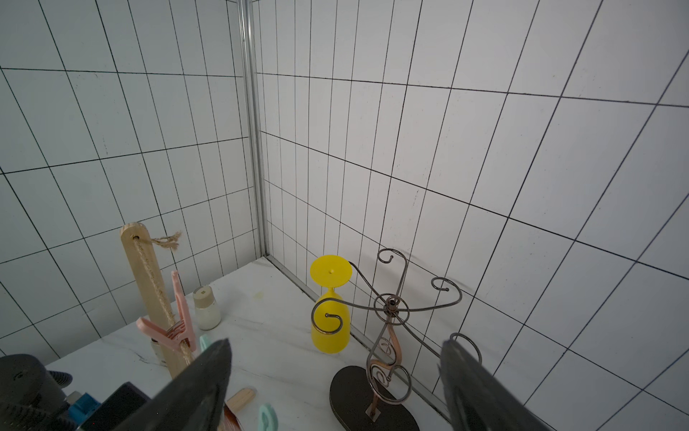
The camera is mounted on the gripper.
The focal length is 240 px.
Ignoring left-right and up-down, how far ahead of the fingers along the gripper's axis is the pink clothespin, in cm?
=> About 7.9 cm along the axis.
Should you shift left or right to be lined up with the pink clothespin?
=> Confirmed: left.
